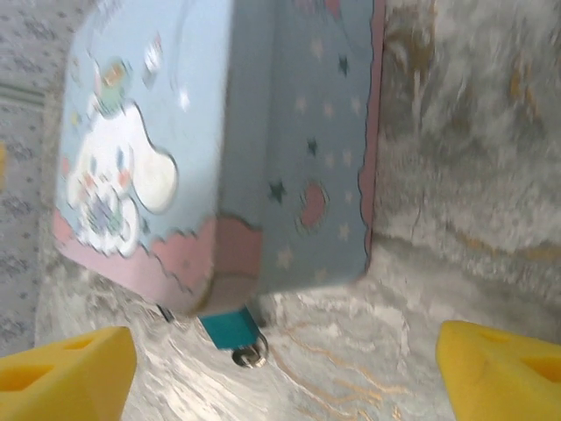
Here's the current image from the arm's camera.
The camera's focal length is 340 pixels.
- estimated depth of the tiny teal padlock at <230, 325>: 0.167m
- pixel <215, 360> range from camera: 0.204m
- sensor-to-pale blue cartoon tin at <218, 132> distance: 0.084m
- estimated 3D distance, the pale blue cartoon tin at <218, 132> to pixel <139, 121>: 0.049m
